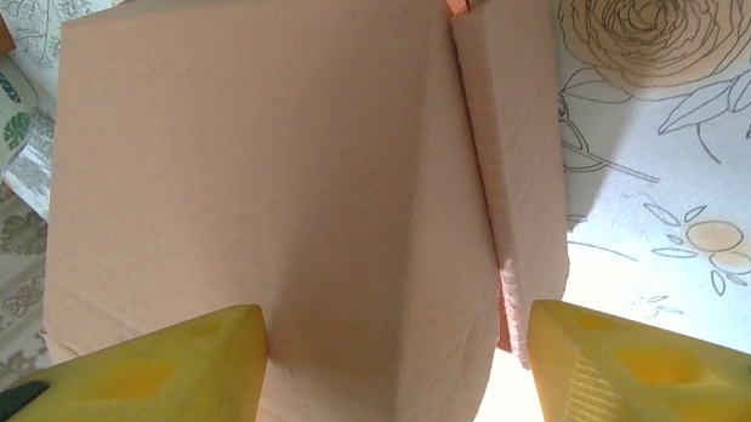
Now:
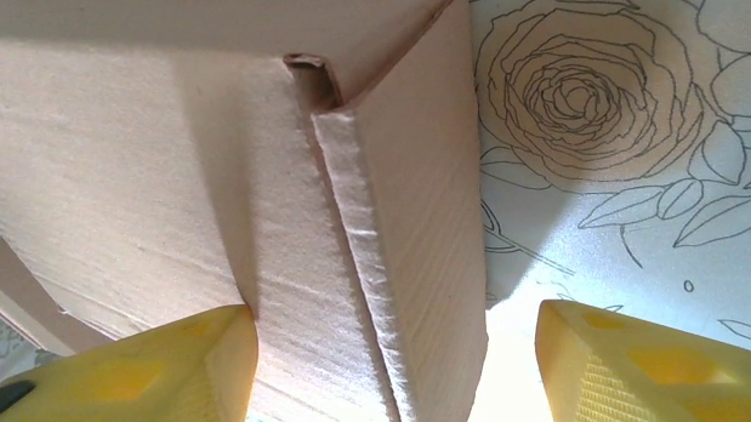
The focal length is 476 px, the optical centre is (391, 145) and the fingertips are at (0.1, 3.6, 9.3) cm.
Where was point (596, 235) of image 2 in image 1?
[675, 138]
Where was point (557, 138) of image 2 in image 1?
[634, 52]
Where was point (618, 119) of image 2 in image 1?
[685, 25]
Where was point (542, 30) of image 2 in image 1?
out of view
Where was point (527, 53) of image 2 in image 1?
out of view
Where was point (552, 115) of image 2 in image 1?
[628, 31]
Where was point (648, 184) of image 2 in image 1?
[717, 81]
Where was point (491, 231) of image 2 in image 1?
[580, 150]
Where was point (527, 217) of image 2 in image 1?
[611, 131]
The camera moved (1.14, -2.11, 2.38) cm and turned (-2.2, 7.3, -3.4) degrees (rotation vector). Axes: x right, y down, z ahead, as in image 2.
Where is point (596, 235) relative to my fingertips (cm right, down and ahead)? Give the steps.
In image 1: (675, 138)
Lens distortion: small
With the camera's turn undone = (675, 138) rotated by (2.2, -7.3, 3.4) degrees = (599, 135)
Parallax in y = 135 - 235 = -100 px
Pixels from centre = 135 - 145 = -10 px
Depth = (focal length · move down - pixels from centre · move ahead) / parallax = (476 · (-2.11) - (-10) · 2.38) / (-100) = (-1004.36 - (-23.8)) / (-100) = -980.56 / (-100) = 9.8 cm
Right of the camera = (x - centre x) · depth / focal length = (596 - 391) · 9.8 / 476 = 4.2 cm
Down from the camera = (y - centre y) · depth / focal length = (235 - 145) · 9.8 / 476 = 1.9 cm
From the fingertips = (right, down, depth) - fingertips = (4.2, 1.9, 9.8) - (0.1, 3.6, 9.3) = (4.1, -1.7, 0.5) cm
Between the fingers? maybe
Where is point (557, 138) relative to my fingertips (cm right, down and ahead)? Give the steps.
In image 1: (634, 52)
Lens distortion: small
With the camera's turn undone = (634, 52) rotated by (2.2, -7.3, 3.4) degrees = (569, 51)
Parallax in y = 51 - 138 = -87 px
Pixels from centre = 51 - 145 = -94 px
Depth = (focal length · move down - pixels from centre · move ahead) / parallax = (476 · (-2.11) - (-94) · 2.38) / (-87) = (-1004.36 - (-223.72)) / (-87) = -780.64 / (-87) = 9.0 cm
Right of the camera = (x - centre x) · depth / focal length = (557 - 391) · 9.0 / 476 = 3.1 cm
Down from the camera = (y - centre y) · depth / focal length = (138 - 145) · 9.0 / 476 = -0.1 cm
From the fingertips = (right, down, depth) - fingertips = (3.1, -0.1, 9.0) - (0.1, 3.6, 9.3) = (3.0, -3.7, -0.3) cm
Between the fingers? no
